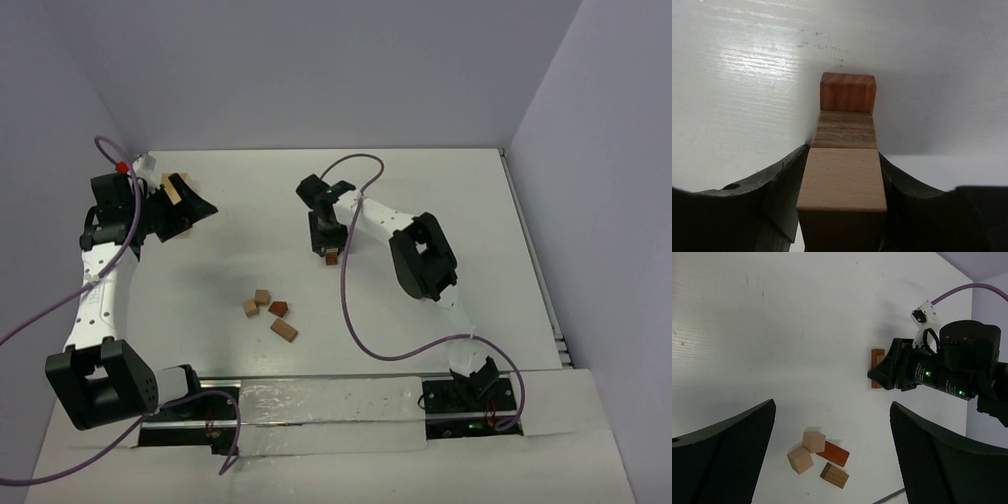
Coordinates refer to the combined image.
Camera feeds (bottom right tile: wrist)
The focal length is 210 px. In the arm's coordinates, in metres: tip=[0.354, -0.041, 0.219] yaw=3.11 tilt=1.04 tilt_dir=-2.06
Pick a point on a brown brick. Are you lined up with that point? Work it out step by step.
Brown brick: at (835, 475)
Where the gripper would land if lowered vertically: (754, 390)
Error right in the picture ≈ 0.152 m
Error up in the picture ≈ -0.170 m
Picture right, in the arm's axes = (cos(yaw), sin(yaw)) = (cos(3.11), sin(3.11)) = (-1.000, 0.032)
Picture up, in the arm's axes = (-sin(yaw), cos(yaw)) = (-0.032, -1.000)
Move = error right · picture right + error up · picture up = 0.152 · (-1.000, 0.032) + (-0.170) · (-0.032, -1.000) = (-0.147, 0.175) m
Target = tip + move = (0.354, -0.041) + (-0.147, 0.175) = (0.207, 0.134) m
Distance to move = √((-0.147)² + 0.175²) = 0.229 m
Lined up (within 0.02 m)? 0.229 ≥ 0.02, so no
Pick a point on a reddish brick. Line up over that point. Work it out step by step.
Reddish brick: at (833, 453)
Where the gripper would land if lowered vertically: (754, 390)
Error right in the picture ≈ 0.142 m
Error up in the picture ≈ -0.123 m
Picture right, in the arm's axes = (cos(yaw), sin(yaw)) = (cos(3.11), sin(3.11)) = (-1.000, 0.032)
Picture up, in the arm's axes = (-sin(yaw), cos(yaw)) = (-0.032, -1.000)
Move = error right · picture right + error up · picture up = 0.142 · (-1.000, 0.032) + (-0.123) · (-0.032, -1.000) = (-0.138, 0.128) m
Target = tip + move = (0.354, -0.041) + (-0.138, 0.128) = (0.216, 0.087) m
Distance to move = √((-0.138)² + 0.128²) = 0.188 m
Already lined up (within 0.02 m)? 0.188 ≥ 0.02, so no
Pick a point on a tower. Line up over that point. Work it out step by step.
Tower: at (876, 357)
Where the gripper would land if lowered vertically: (754, 390)
Error right in the picture ≈ 0.259 m
Error up in the picture ≈ 0.069 m
Picture right, in the arm's axes = (cos(yaw), sin(yaw)) = (cos(3.11), sin(3.11)) = (-1.000, 0.032)
Picture up, in the arm's axes = (-sin(yaw), cos(yaw)) = (-0.032, -1.000)
Move = error right · picture right + error up · picture up = 0.259 · (-1.000, 0.032) + 0.069 · (-0.032, -1.000) = (-0.261, -0.061) m
Target = tip + move = (0.354, -0.041) + (-0.261, -0.061) = (0.093, -0.102) m
Distance to move = √((-0.261)² + (-0.061)²) = 0.268 m
Already lined up (within 0.02 m)? 0.268 ≥ 0.02, so no
